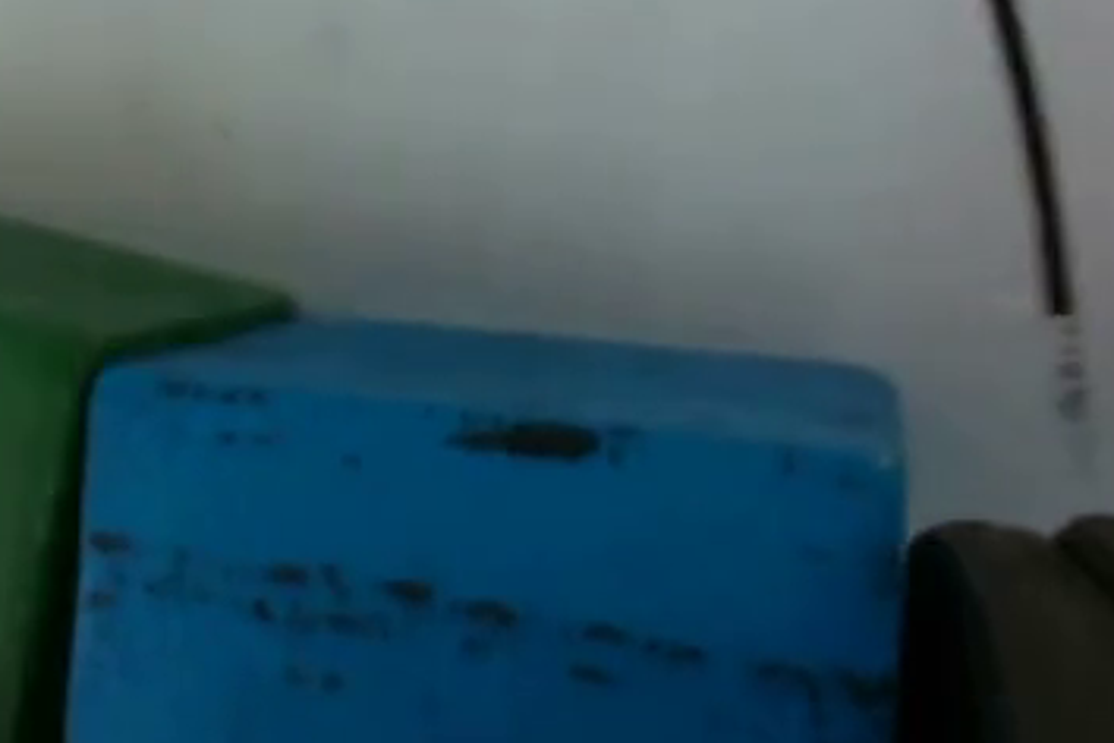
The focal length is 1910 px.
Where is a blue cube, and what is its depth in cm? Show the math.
Location: (426, 587)
Opposite edges: (80, 584), (898, 584)
Size in the image = 898 - 80 = 818 px
Actual size ≈ 5.0 cm
Distance from the camera = focal length * actual size / size in the image = 1910 * 5.0 / 818 = 11.7 cm
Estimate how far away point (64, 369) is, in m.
0.127
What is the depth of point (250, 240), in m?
0.176
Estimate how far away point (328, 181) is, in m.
0.174
